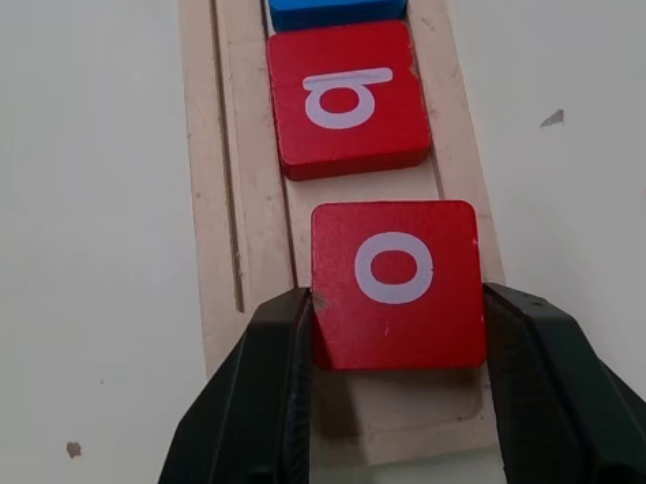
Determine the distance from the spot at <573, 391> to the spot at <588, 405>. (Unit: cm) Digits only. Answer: 0.2
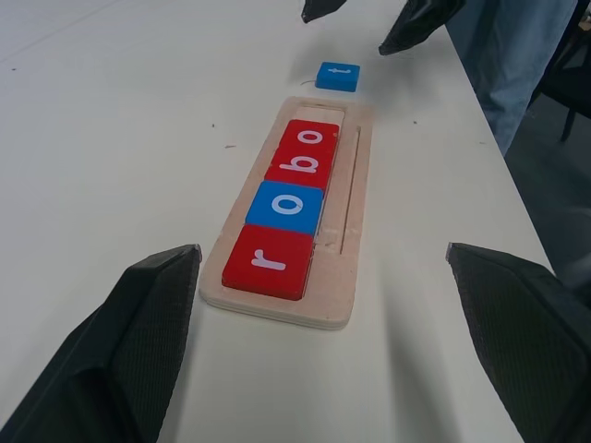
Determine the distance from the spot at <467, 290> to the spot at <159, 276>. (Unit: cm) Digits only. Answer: 7.5
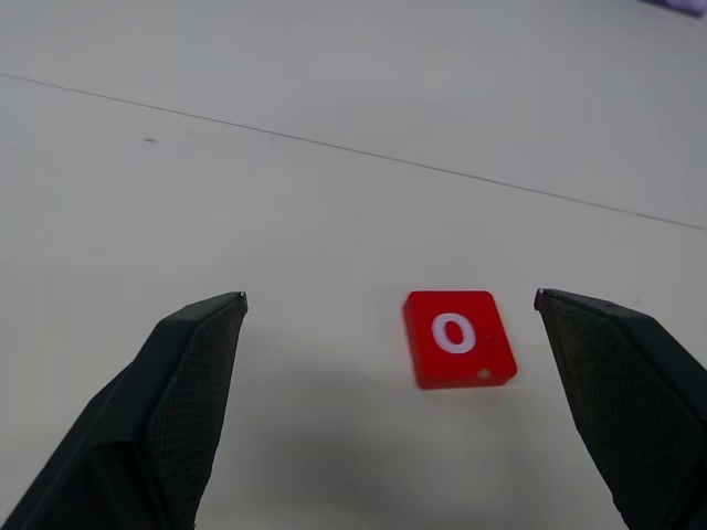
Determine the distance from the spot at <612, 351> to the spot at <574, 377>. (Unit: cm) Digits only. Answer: 1.6
